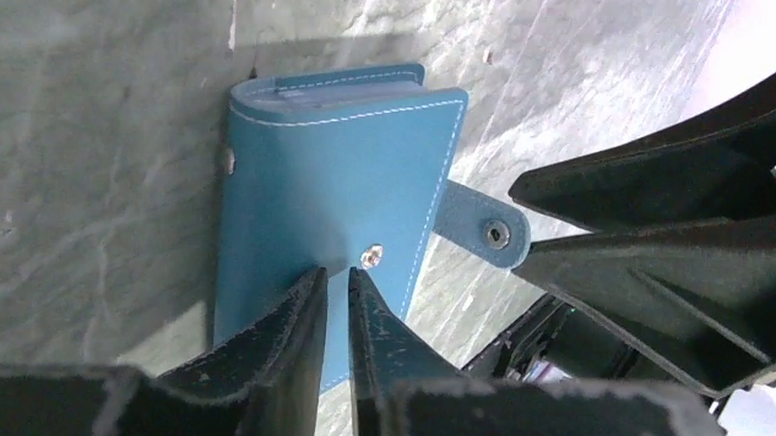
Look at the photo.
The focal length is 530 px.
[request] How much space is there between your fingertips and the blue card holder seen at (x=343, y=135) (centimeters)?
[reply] 4.3
